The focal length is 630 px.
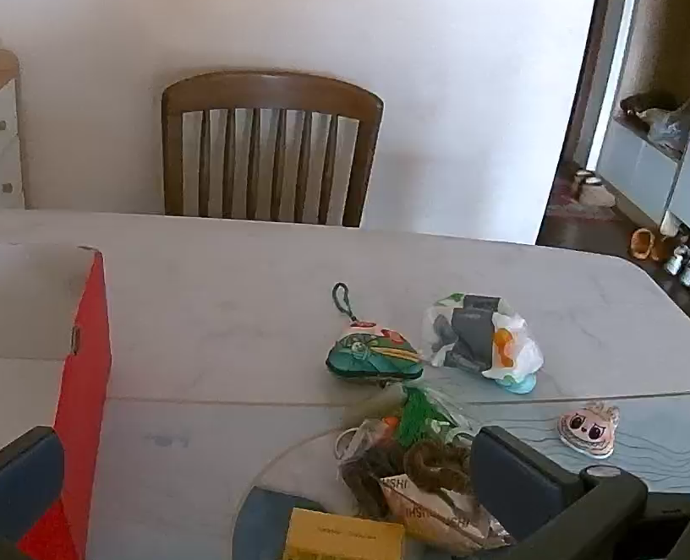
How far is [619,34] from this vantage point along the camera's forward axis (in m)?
2.74

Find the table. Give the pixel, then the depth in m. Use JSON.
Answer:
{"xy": [208, 301], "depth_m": 0.579}

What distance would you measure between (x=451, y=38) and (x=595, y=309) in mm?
828

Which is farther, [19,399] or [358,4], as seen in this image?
[358,4]

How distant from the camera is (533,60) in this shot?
1.35 m

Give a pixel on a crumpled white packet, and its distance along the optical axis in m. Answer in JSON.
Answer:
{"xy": [487, 339], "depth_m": 0.513}

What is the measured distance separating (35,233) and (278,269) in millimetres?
273

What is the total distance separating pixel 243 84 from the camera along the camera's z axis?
118.0 centimetres

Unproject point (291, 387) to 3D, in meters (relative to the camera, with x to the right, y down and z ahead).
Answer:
(-0.042, 0.085, 0.499)

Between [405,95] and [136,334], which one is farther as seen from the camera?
[405,95]

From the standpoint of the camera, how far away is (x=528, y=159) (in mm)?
1487

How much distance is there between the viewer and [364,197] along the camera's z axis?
4.371 ft

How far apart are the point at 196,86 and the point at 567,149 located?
253.2cm

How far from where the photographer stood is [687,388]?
22.46 inches

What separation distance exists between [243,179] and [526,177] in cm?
69.6

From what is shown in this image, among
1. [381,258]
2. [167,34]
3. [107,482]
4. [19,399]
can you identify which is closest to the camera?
[107,482]

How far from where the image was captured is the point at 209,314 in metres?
0.56

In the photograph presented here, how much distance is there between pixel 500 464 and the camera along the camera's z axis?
12.5 centimetres

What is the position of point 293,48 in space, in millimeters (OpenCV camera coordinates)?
(-98, -476, 1242)

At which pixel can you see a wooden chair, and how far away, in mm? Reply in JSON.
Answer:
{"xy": [271, 149], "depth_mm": 1285}

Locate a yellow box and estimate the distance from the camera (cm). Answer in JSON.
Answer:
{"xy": [343, 548], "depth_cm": 34.0}

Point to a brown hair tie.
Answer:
[436, 466]

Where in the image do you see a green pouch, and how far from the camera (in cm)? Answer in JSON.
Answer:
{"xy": [373, 356], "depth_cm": 49.3}
